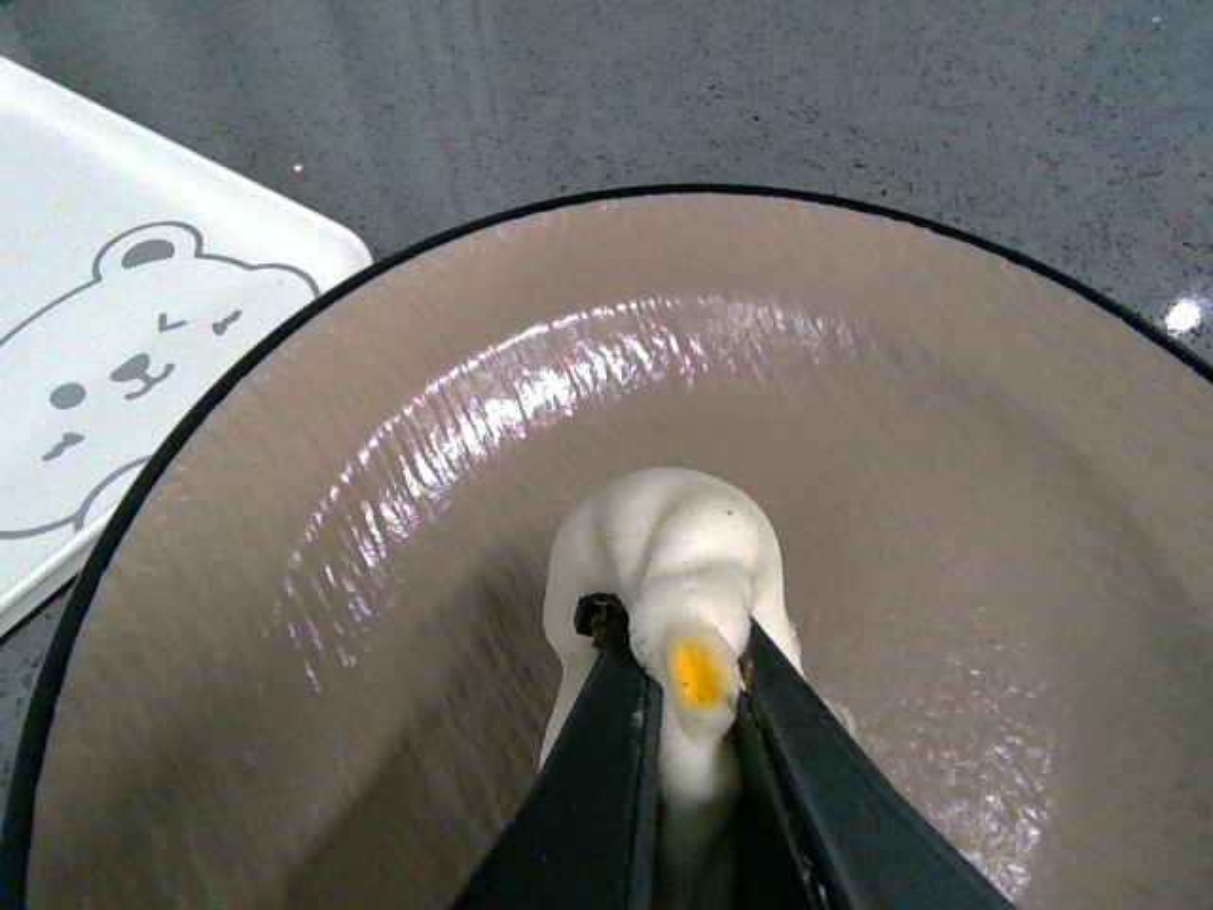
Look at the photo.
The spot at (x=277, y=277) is 0.0 in above the work surface.
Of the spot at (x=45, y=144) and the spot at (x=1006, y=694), the spot at (x=45, y=144) is lower.
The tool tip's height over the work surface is 2.6 in.
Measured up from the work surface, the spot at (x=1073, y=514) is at 1.3 in.
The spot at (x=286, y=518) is 1.6 in above the work surface.
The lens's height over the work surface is 6.4 in.
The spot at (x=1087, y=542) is 1.3 in above the work surface.
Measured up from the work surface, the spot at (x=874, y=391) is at 1.2 in.
